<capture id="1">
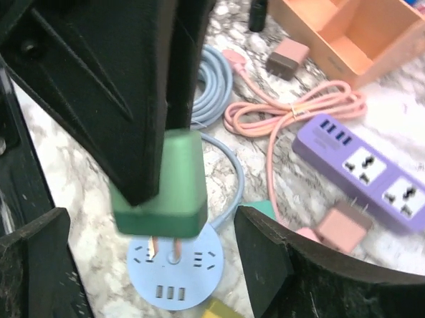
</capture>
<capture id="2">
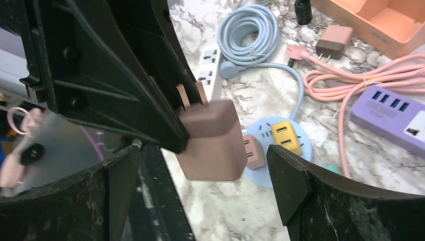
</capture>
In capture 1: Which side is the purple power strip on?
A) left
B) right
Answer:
B)
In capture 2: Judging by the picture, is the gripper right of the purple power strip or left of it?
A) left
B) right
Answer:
A)
